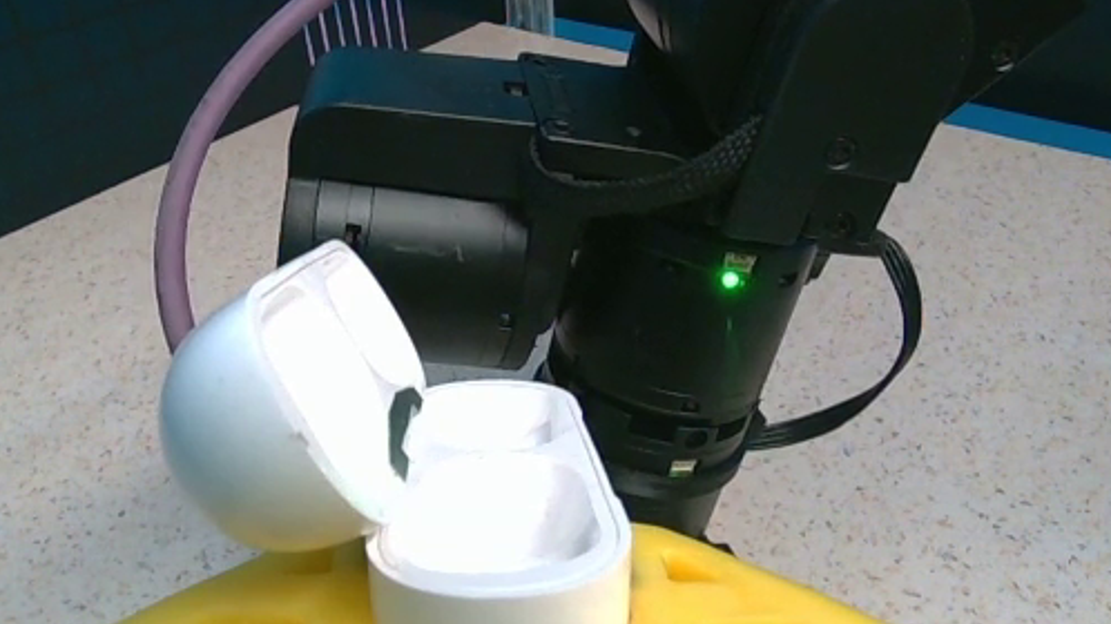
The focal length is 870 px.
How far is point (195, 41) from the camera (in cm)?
68.5
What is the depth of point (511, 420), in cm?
9.9
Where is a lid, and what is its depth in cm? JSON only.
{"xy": [293, 393], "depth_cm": 6.2}
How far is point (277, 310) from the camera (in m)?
0.069
